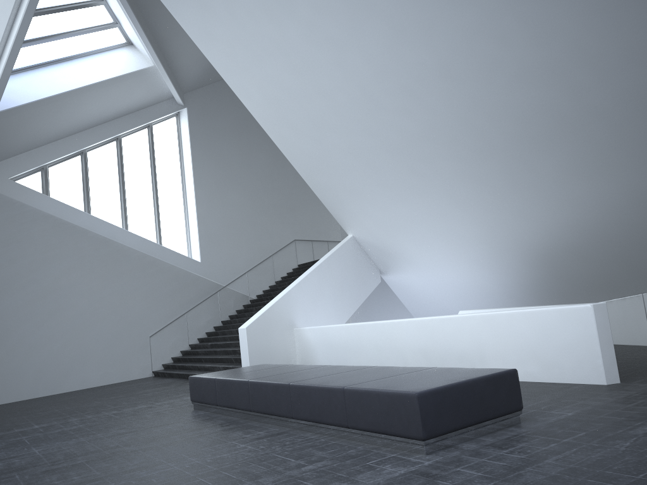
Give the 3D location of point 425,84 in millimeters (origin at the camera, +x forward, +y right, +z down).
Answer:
(9634, 1755, -2721)

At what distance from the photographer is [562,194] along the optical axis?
10054 millimetres

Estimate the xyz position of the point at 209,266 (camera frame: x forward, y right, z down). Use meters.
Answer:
(20.56, -4.18, 0.89)

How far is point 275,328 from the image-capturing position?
44.4 ft

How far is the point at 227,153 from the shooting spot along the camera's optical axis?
2218 centimetres

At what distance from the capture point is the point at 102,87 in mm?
16640

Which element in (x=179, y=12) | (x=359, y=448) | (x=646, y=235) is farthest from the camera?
(x=179, y=12)

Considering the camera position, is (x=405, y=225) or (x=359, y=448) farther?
(x=405, y=225)

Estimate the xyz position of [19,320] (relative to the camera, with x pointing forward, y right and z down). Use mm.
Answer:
(15259, -8268, 2125)

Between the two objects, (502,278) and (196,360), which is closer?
(502,278)

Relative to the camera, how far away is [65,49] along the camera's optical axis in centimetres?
1585

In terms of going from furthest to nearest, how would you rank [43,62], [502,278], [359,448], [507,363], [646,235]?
[43,62], [502,278], [646,235], [507,363], [359,448]

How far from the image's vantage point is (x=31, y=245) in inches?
624

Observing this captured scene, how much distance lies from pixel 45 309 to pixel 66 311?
1.96ft

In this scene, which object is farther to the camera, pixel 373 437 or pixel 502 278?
pixel 502 278

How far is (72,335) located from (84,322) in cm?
53

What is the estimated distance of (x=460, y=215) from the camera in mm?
12763

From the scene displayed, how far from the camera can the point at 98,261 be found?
17.3 meters

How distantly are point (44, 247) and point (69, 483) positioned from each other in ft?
39.5

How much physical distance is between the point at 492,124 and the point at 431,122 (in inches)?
50.8

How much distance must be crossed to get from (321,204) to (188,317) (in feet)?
30.6

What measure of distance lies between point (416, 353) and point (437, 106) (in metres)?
4.55

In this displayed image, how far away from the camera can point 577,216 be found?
10335 mm
